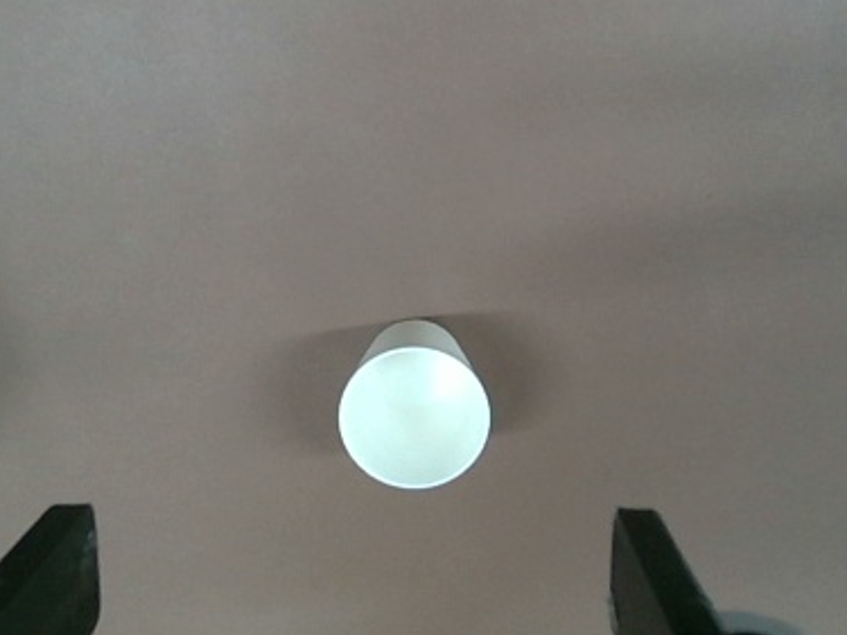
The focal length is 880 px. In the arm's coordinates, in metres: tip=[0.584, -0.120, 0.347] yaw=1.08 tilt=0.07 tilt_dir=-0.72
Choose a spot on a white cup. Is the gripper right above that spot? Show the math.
White cup: pixel (414, 416)
Where the gripper would land: (401, 237)
Gap right in the image ≈ 0.007 m
Gap up in the image ≈ -0.078 m
Image right, in the arm's axes = (cos(yaw), sin(yaw)) = (cos(1.08), sin(1.08)) = (0.471, 0.882)
Image up, in the arm's axes = (-sin(yaw), cos(yaw)) = (-0.882, 0.471)
Move = gap right · image right + gap up · image up = 0.007 · (0.471, 0.882) + (-0.078) · (-0.882, 0.471) = (0.072, -0.031) m
Goal = tip + move = (0.584, -0.120) + (0.072, -0.031) = (0.656, -0.151) m
Distance to move = √(0.072² + (-0.031)²) = 0.078 m
Lined up (within 0.02 m)? 0.078 ≥ 0.02, so no
